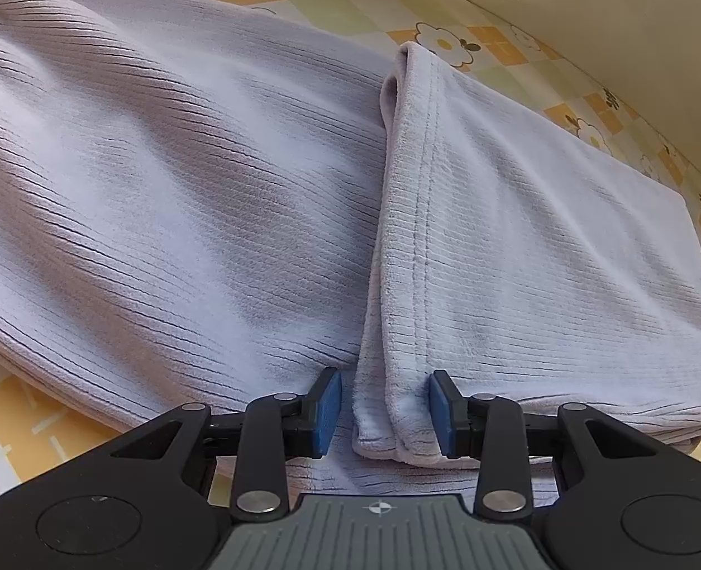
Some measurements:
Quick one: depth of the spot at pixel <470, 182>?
6.9 inches.
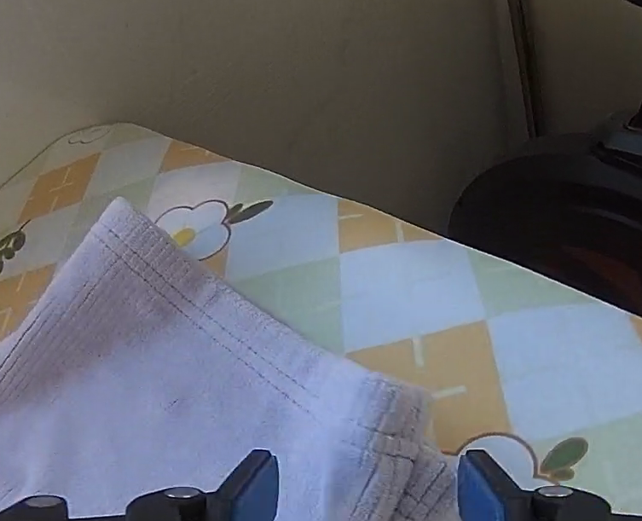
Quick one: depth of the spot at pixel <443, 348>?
9.1 inches.
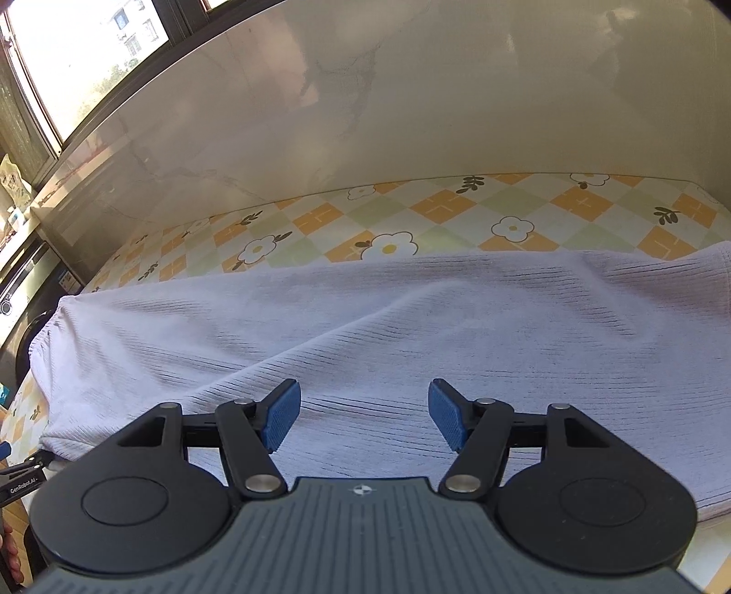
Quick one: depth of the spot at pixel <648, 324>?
7.0 inches.
